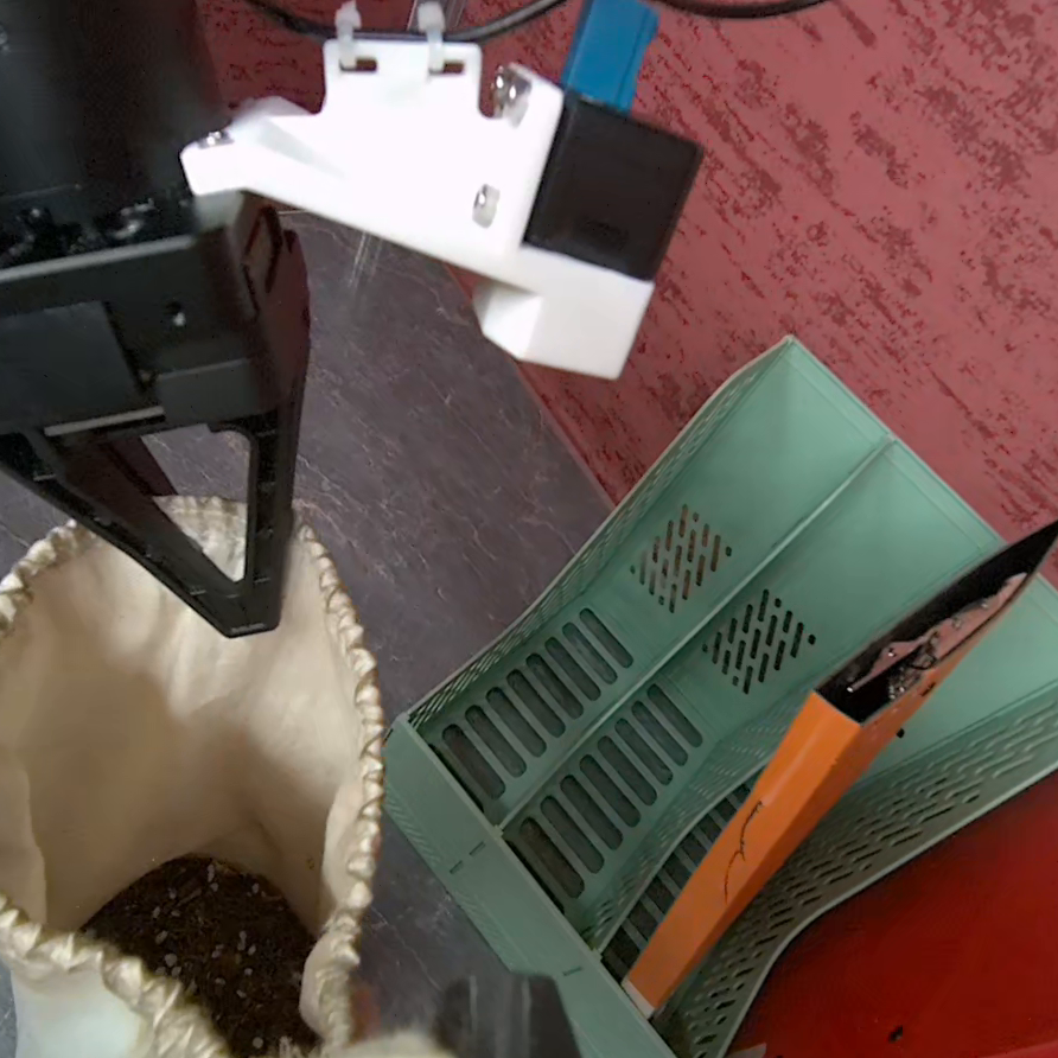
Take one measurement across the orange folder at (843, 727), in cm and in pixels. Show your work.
Actual size ≈ 26.7 cm
Edges: (625, 978), (997, 552)
Size in pixels = √((997 - 625)² + (978 - 552)²) = 566 px
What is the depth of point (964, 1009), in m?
0.32
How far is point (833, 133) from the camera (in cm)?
53.4
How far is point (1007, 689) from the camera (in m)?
0.47
